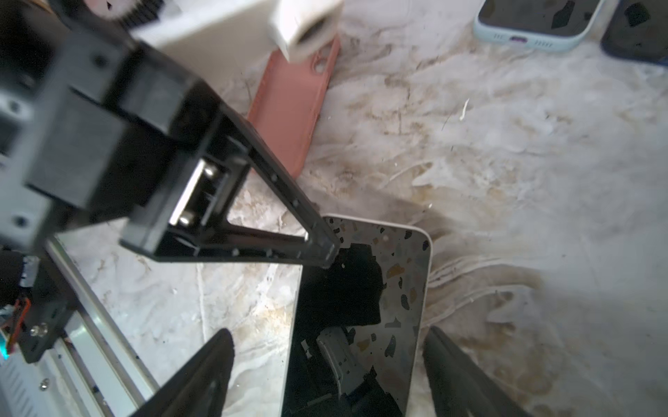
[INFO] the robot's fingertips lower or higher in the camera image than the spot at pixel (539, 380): higher
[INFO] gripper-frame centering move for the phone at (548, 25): 15.9 centimeters to the right; 12.1 centimeters up
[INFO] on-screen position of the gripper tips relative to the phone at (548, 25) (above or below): below
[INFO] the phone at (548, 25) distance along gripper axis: 14.1 centimeters
